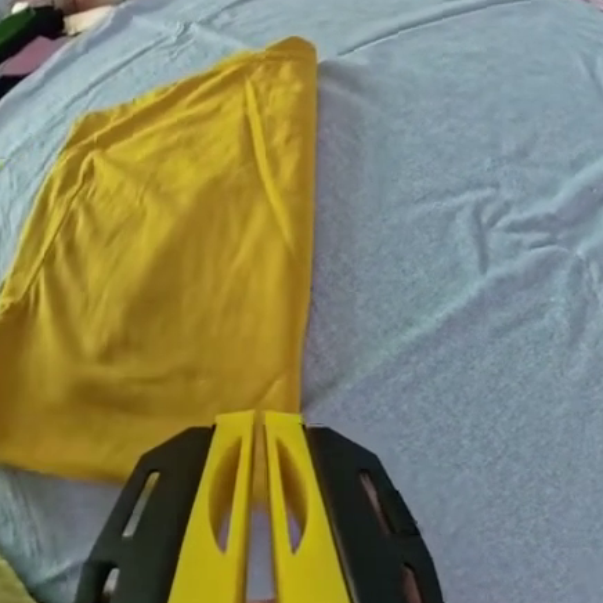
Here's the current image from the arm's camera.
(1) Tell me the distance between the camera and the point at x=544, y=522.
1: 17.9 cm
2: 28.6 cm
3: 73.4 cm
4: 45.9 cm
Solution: 1
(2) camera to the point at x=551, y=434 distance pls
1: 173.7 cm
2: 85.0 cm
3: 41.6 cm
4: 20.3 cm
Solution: 4
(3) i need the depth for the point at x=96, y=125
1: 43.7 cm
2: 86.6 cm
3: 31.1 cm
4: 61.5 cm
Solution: 1
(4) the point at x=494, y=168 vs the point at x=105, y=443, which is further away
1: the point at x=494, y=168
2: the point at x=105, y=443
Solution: 1
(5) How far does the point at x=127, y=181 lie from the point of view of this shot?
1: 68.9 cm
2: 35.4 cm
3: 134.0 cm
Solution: 2
